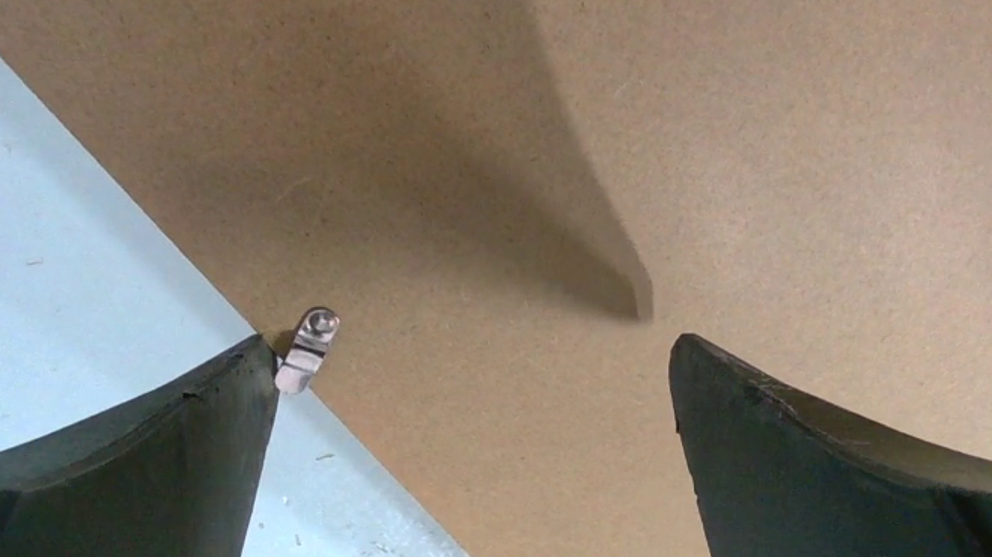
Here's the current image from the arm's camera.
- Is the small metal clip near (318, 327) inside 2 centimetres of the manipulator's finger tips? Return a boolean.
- false
